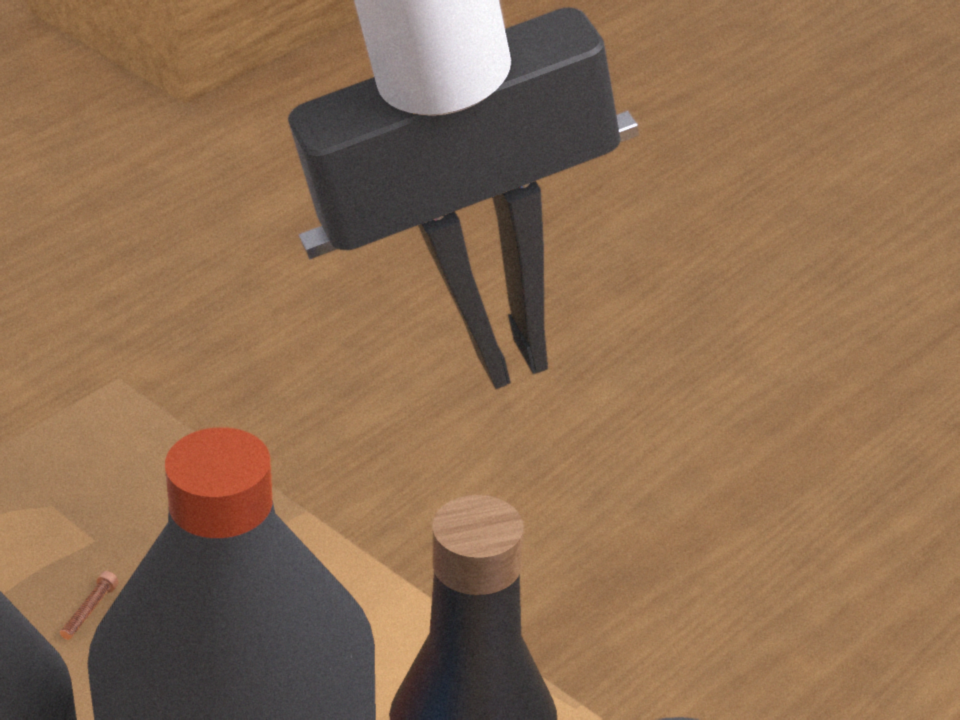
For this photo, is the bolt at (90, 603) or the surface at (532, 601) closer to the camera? bolt at (90, 603)
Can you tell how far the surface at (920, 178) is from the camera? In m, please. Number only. 2.70
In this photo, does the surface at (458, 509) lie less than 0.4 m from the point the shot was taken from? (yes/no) No
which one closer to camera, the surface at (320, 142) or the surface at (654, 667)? surface at (320, 142)
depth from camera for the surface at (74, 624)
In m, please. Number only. 1.01
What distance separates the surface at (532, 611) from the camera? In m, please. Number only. 2.12
